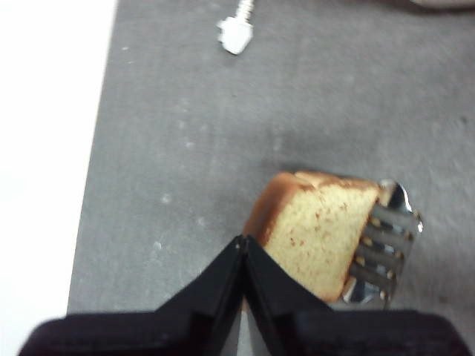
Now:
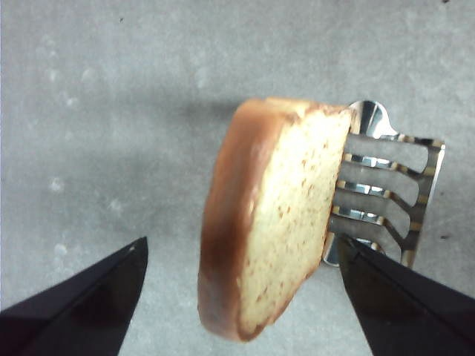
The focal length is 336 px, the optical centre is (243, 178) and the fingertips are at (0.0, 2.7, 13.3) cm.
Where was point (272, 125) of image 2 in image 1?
[289, 189]
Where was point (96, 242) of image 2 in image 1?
[182, 245]
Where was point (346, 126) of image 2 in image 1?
[370, 197]
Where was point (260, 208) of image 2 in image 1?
[274, 234]
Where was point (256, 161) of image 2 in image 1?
[276, 207]
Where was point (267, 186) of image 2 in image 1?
[281, 223]
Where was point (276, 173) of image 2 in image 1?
[289, 217]
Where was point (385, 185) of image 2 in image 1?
[397, 249]
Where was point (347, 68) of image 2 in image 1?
[382, 156]
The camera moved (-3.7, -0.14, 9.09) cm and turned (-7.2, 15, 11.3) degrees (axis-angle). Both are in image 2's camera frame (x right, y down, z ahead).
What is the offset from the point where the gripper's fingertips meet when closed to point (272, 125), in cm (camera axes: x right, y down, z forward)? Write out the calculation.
Match in image 1: (289, 189)
Lens distortion: small
Without the rotation = (289, 189) rotated by (7.2, -15, -11.3) degrees = (198, 146)
Shift in x = 198 - 272 = -74 px
Pixels from centre = 198 - 243 = -45 px
Depth = (focal length * move right - pixels from centre * move ahead) / shift = (336 * (-3.7) - (-45) * 9.09) / (-74) = (-1243.2 - (-409.05)) / (-74) = -834.15 / (-74) = 11.3 cm
Right of the camera = (x - centre x) * depth / focal length = (272 - 243) * 11.3 / 336 = 1.0 cm
Down from the camera = (y - centre y) * depth / focal length = (125 - 178) * 11.3 / 336 = -1.8 cm
Offset = (right, down, depth) - fingertips = (1.0, -1.8, 11.3) - (0.0, 2.7, 13.3) = (1.0, -4.5, -2.0) cm
If I closed now, would that point be between the fingertips? no
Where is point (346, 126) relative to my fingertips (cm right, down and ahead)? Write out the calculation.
Match in image 1: (370, 197)
Lens distortion: small
Without the rotation = (370, 197) rotated by (7.2, -15, -11.3) degrees = (274, 139)
Shift in x = 274 - 346 = -72 px
Pixels from centre = 274 - 243 = 31 px
Depth = (focal length * move right - pixels from centre * move ahead) / shift = (336 * (-3.7) - 31 * 9.09) / (-72) = (-1243.2 - 281.79) / (-72) = -1524.99 / (-72) = 21.2 cm
Right of the camera = (x - centre x) * depth / focal length = (346 - 243) * 21.2 / 336 = 6.5 cm
Down from the camera = (y - centre y) * depth / focal length = (126 - 178) * 21.2 / 336 = -3.3 cm
Offset = (right, down, depth) - fingertips = (6.5, -3.3, 21.2) - (0.0, 2.7, 13.3) = (6.5, -6.0, 7.9) cm
If I closed now, would that point be between the fingertips? no
